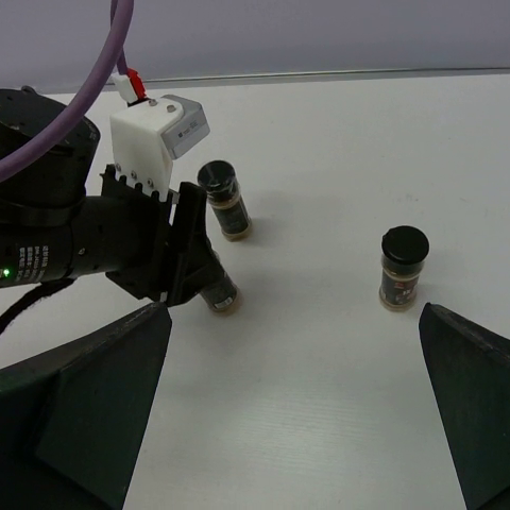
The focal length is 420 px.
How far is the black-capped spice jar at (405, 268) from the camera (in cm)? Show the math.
Physical span ≈ 3.4 cm
Opposite edges: (382, 267), (421, 269)
Span in pixels = √((421 − 382)² + (269 − 267)²) = 39 px
Distance from the camera = focal length × physical span ÷ span in pixels = 420 × 3.4 ÷ 39 = 36.6 cm
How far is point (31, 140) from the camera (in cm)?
20.0
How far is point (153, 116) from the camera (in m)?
0.28
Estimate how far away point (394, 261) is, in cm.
36.2
